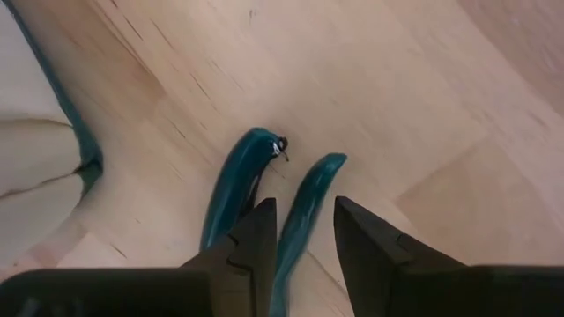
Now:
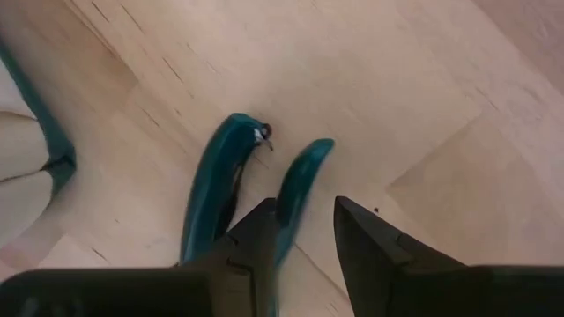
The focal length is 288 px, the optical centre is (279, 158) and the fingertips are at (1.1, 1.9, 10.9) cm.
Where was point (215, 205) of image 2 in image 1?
[235, 212]
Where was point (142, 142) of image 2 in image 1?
[167, 150]
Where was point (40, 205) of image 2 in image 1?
[70, 206]
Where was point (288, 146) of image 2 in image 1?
[303, 159]
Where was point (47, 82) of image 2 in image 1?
[80, 90]
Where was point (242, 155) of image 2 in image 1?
[260, 166]
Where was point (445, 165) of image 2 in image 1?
[452, 181]
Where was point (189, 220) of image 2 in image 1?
[209, 224]
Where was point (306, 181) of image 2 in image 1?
[319, 191]
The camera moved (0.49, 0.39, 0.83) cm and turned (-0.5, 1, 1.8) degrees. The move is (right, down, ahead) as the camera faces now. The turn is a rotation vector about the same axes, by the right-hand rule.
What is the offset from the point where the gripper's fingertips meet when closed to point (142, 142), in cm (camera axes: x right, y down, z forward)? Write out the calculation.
In image 1: (167, 150)
Lens distortion: small
Corrected for the turn = (167, 150) rotated by (0.5, -1, -1.8) degrees = (161, 151)
Parallax in x = 161 - 142 = 19 px
Pixels from centre = 161 - 279 = -118 px
Depth = (focal length * move right - pixels from centre * move ahead) / parallax = (288 * 0.49 - (-118) * 0.83) / 19 = (141.12 - (-97.94)) / 19 = 239.06 / 19 = 12.6 cm
Right of the camera = (x - centre x) * depth / focal length = (142 - 279) * 12.6 / 288 = -6.0 cm
Down from the camera = (y - centre y) * depth / focal length = (142 - 158) * 12.6 / 288 = -0.7 cm
From the fingertips = (right, down, depth) - fingertips = (-6.0, -0.7, 12.6) - (1.1, 1.9, 10.9) = (-7.1, -2.6, 1.7) cm
If I closed now, would that point be between the fingertips? no
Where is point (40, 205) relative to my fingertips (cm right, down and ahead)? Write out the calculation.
In image 1: (70, 206)
Lens distortion: small
Corrected for the turn = (70, 206) rotated by (0.5, -1, -1.8) degrees = (64, 211)
Parallax in x = 64 - 40 = 24 px
Pixels from centre = 64 - 279 = -215 px
Depth = (focal length * move right - pixels from centre * move ahead) / parallax = (288 * 0.49 - (-215) * 0.83) / 24 = (141.12 - (-178.45)) / 24 = 319.57 / 24 = 13.3 cm
Right of the camera: about -11.2 cm
Down from the camera: about 2.2 cm
From the fingertips = (right, down, depth) - fingertips = (-11.2, 2.2, 13.3) - (1.1, 1.9, 10.9) = (-12.3, 0.3, 2.4) cm
If I closed now, would that point be between the fingertips? no
